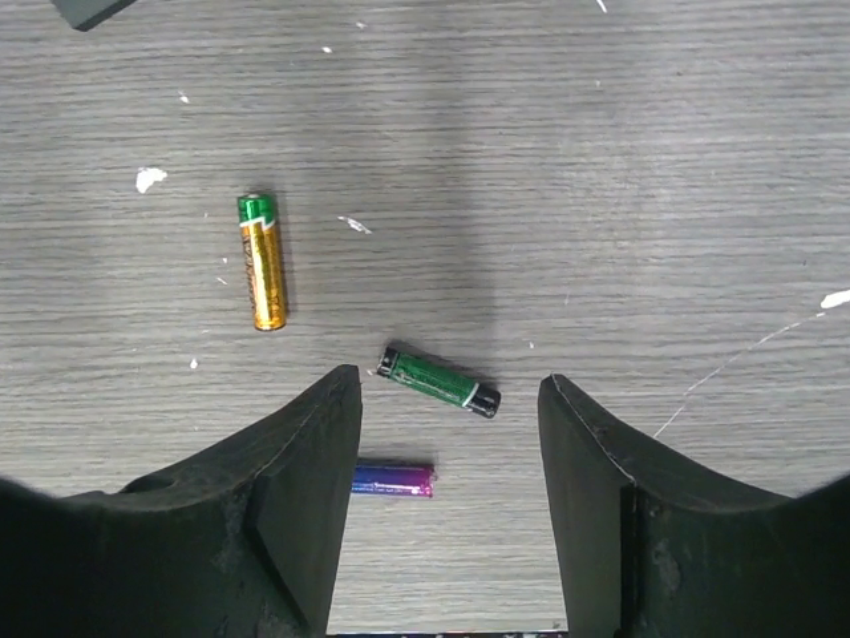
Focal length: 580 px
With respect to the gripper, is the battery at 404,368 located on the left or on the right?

Left

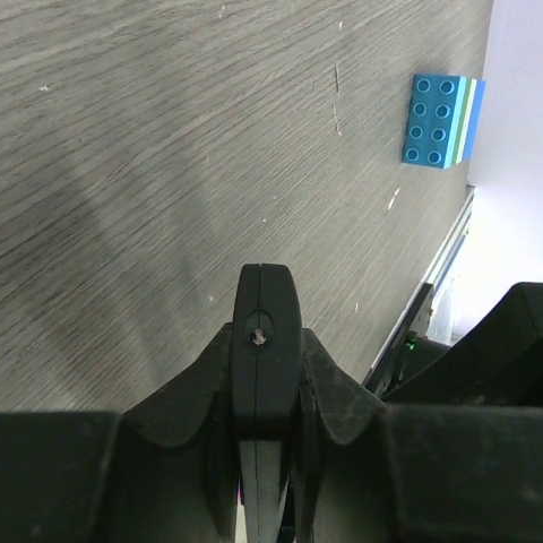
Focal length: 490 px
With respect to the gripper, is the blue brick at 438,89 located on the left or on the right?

Right

